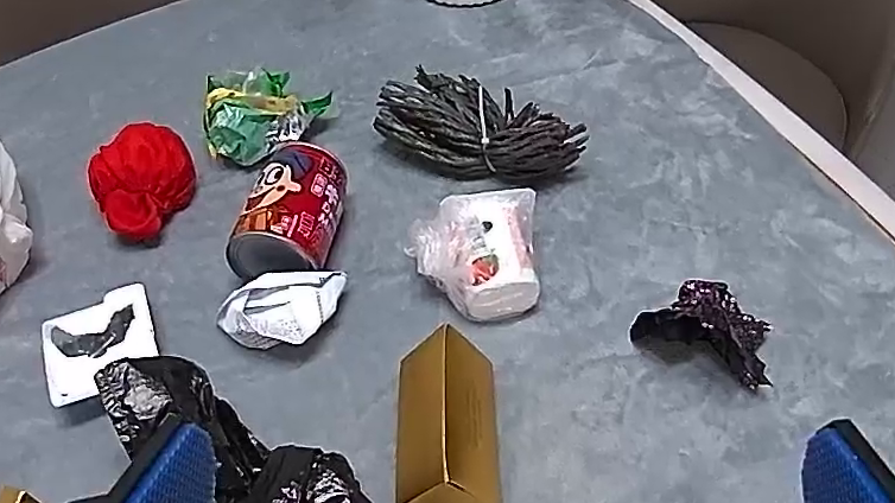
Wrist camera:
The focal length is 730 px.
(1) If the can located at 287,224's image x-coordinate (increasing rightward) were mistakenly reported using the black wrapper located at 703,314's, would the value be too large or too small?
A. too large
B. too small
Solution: A. too large
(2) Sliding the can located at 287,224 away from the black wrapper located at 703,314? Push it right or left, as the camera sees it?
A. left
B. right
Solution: A. left
